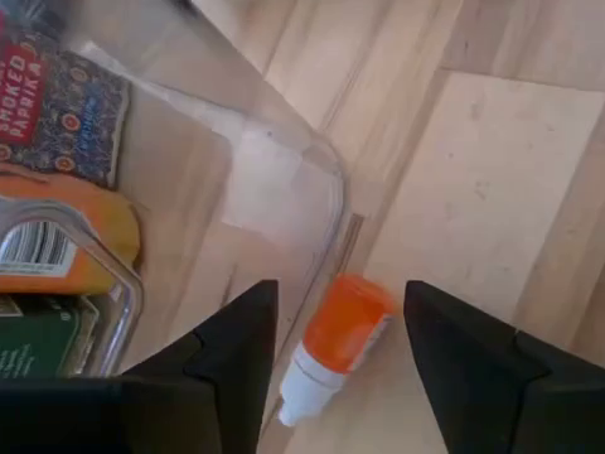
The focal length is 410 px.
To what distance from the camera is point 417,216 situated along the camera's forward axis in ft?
0.394

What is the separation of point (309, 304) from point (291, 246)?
21 millimetres

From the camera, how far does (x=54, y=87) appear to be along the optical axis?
6.74 inches

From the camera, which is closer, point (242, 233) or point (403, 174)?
point (403, 174)

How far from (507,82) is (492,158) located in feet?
0.072

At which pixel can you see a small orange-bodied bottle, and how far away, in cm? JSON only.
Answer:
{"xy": [333, 341], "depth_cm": 11.6}

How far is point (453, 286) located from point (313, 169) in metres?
0.060

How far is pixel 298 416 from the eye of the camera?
124 millimetres

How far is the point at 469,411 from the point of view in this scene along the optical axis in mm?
73

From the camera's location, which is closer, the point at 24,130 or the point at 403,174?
the point at 403,174

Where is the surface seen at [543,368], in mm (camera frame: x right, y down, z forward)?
(36, 21, 60)

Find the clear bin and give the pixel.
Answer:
(276, 164)

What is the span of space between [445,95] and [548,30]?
30 millimetres

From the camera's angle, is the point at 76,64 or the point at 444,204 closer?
the point at 444,204

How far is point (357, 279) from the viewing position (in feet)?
0.404

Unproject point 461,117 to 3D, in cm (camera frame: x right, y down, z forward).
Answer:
(4.6, -3.2, 11.8)

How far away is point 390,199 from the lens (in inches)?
4.93

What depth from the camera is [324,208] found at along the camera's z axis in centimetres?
13.7

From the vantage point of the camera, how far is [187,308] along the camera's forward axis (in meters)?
0.161
